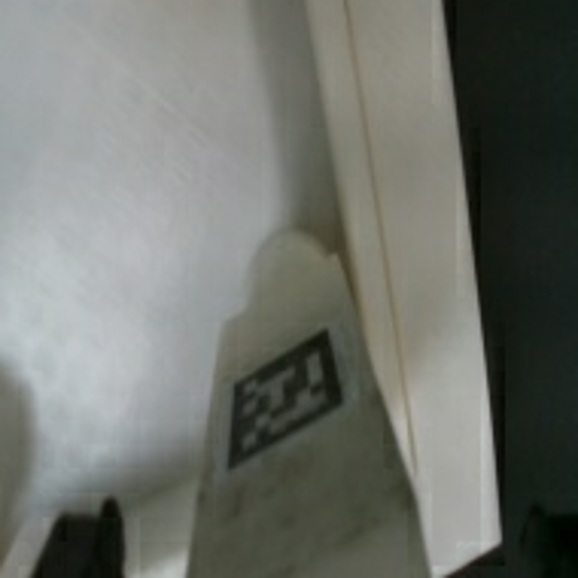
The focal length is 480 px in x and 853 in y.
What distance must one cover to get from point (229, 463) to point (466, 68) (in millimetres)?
100

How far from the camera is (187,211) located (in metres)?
0.14

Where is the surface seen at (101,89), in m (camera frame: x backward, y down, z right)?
(-0.135, -0.031, -0.052)

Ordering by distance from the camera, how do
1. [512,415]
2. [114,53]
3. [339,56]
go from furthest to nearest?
[512,415]
[114,53]
[339,56]

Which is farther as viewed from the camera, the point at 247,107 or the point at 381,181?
the point at 247,107

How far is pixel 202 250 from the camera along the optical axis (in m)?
0.14

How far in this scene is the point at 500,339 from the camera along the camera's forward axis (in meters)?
0.15

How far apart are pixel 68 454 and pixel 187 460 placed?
0.121 ft

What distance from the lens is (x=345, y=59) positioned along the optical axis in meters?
0.11

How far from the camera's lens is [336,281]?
0.359 feet

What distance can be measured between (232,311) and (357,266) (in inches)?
1.76

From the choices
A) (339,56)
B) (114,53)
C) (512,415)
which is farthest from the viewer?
(512,415)

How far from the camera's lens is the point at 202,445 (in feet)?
0.50

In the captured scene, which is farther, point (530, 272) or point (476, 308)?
point (530, 272)

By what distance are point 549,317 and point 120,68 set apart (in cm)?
13.7

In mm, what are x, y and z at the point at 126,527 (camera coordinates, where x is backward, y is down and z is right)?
(-149, 41, -50)

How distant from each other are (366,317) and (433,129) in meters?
0.03

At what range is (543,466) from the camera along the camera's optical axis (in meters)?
0.16

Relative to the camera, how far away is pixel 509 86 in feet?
0.46

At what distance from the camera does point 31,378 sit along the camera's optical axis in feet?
0.48

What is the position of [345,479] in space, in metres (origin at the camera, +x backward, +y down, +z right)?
(-0.067, 0.015, 0.008)

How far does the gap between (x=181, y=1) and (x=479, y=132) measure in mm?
88

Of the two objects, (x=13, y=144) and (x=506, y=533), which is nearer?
(x=13, y=144)
